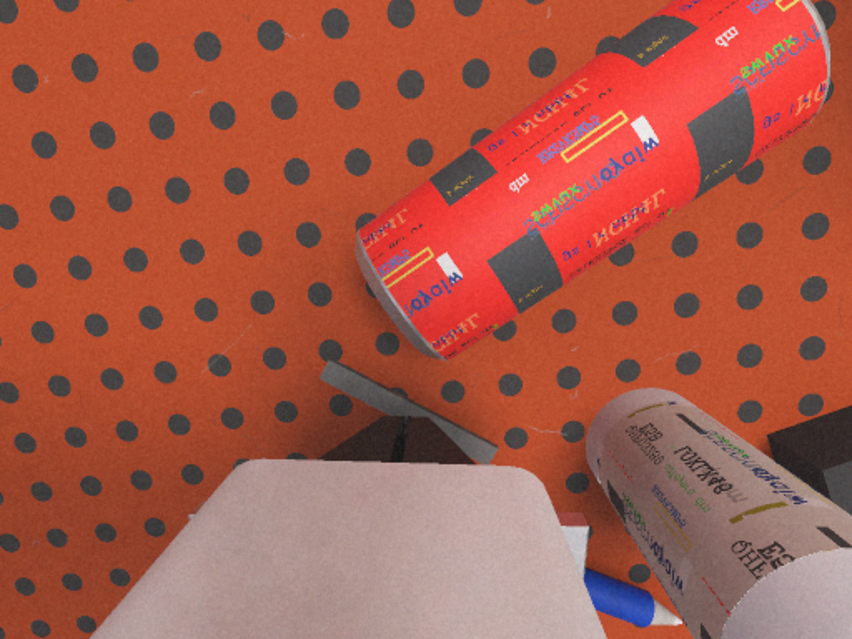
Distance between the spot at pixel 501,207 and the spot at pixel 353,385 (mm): 99
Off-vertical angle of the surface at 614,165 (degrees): 87
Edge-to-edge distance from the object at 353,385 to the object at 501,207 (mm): 32
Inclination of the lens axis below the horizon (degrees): 78
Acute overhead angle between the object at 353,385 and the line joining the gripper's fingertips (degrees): 28
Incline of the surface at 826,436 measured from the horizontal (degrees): 90
